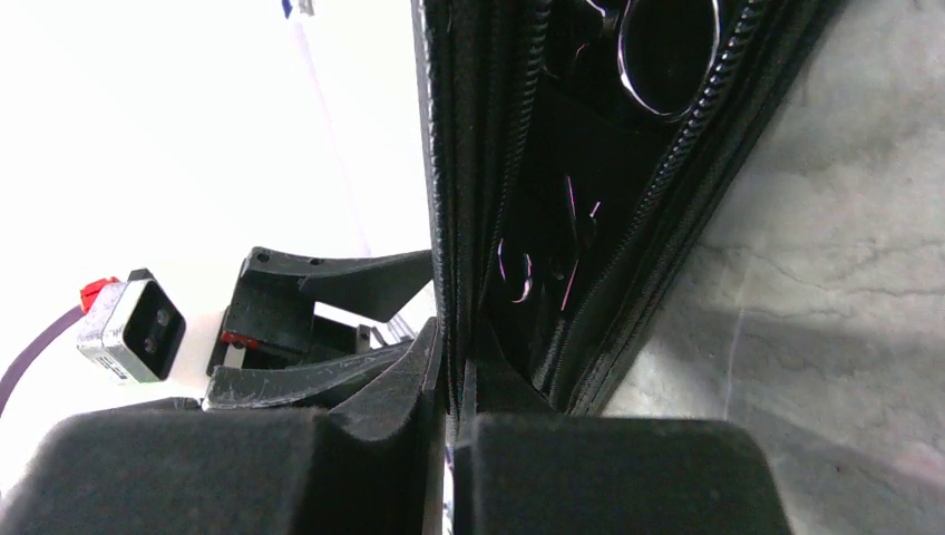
(1) Estimate how far the zip at <730, 56> sits to the left or right of the gripper tips. Report lengths in inches. Leave out the unit. Count right as positive.
Solution: +1.7
